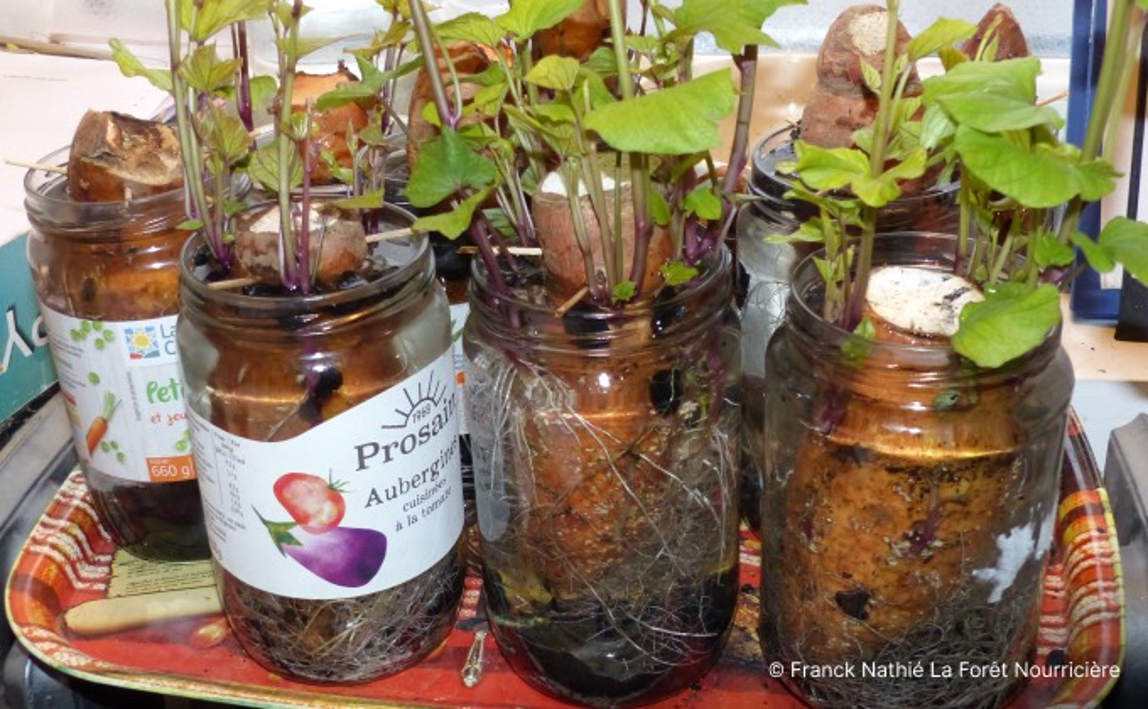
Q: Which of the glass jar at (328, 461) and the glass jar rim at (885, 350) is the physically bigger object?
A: the glass jar
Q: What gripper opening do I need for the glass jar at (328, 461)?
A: 8.7 cm
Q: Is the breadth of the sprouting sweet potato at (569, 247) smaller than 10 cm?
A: yes
